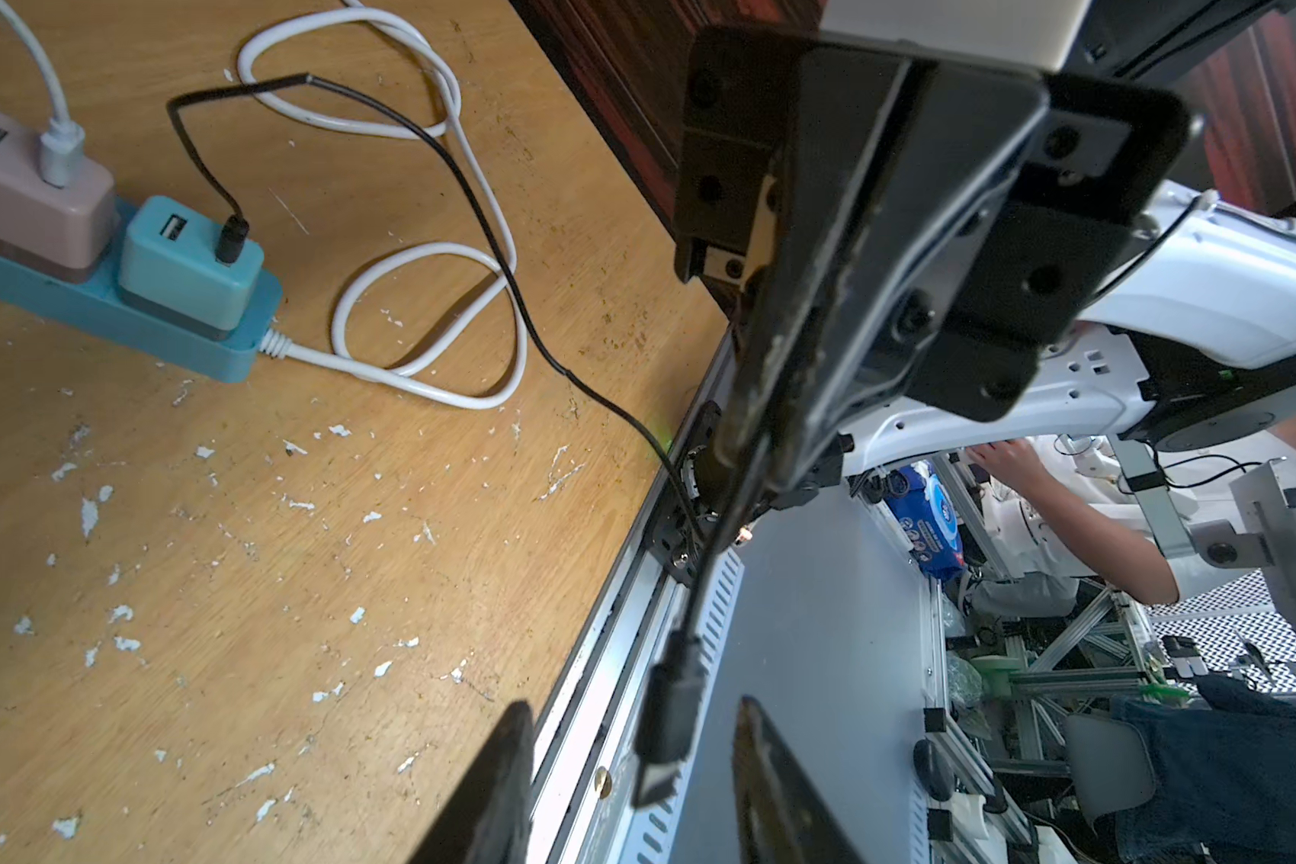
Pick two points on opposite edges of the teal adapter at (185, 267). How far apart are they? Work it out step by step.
True size ≈ 3.9 cm
Edges: (167, 309), (208, 218)
Size in the image = √((208 - 167)² + (309 - 218)²) = 100 px
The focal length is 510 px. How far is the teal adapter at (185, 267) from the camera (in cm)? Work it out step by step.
Distance = focal length · true size / size in the image = 510 · 3.9 / 100 = 19.9 cm
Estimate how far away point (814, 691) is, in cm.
53.7
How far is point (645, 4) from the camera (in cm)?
56.1
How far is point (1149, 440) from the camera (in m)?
0.359
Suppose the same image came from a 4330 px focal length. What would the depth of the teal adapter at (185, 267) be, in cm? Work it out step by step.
Distance = focal length · true size / size in the image = 4330 · 3.9 / 100 = 168.9 cm
